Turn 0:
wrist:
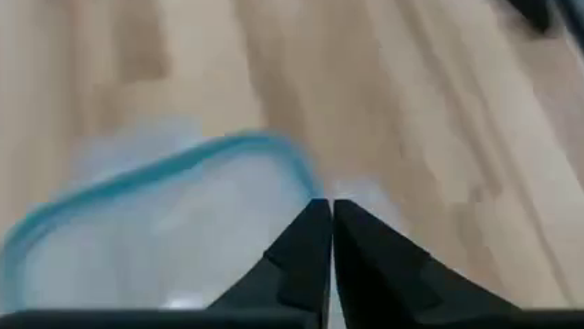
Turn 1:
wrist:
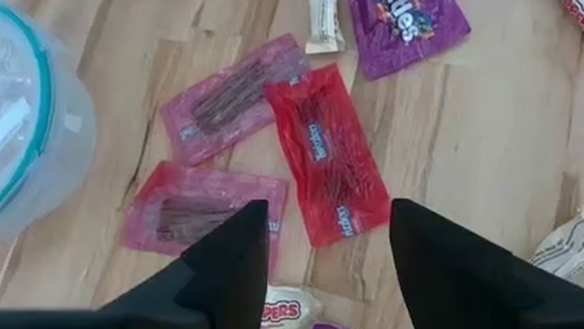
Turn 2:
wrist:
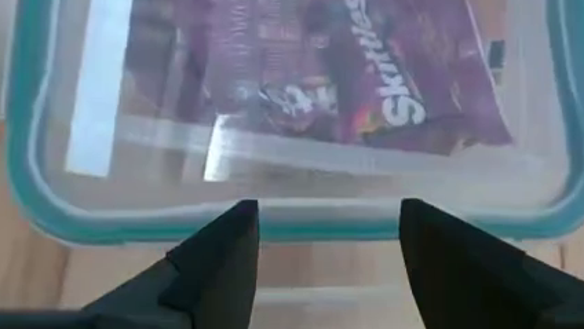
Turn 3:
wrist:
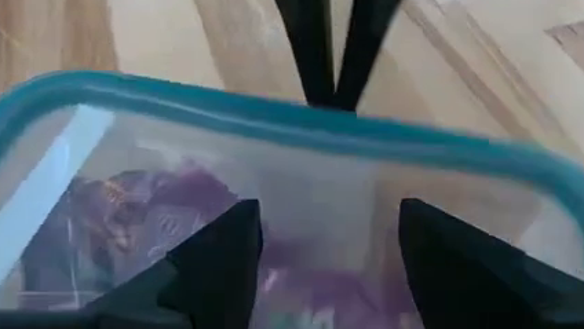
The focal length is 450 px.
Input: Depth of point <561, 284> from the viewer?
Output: 6.5 centimeters
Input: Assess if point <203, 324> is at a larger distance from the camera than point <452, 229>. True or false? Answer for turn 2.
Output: false
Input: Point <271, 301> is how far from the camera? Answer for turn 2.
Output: 17.6 centimeters
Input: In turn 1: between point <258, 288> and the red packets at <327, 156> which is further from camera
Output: the red packets at <327, 156>
